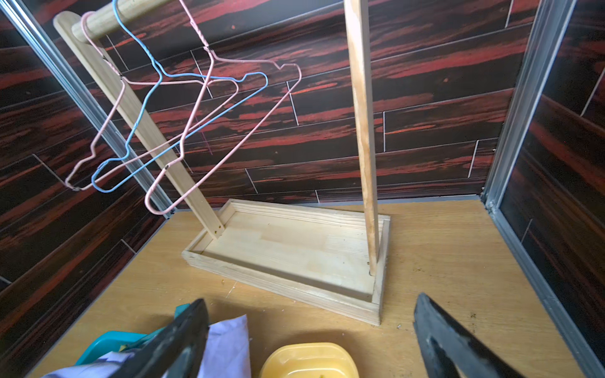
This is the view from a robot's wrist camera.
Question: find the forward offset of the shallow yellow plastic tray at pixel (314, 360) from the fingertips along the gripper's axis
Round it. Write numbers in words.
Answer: six inches

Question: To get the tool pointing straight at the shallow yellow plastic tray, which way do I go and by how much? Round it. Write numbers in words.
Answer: right zero inches and down thirteen inches

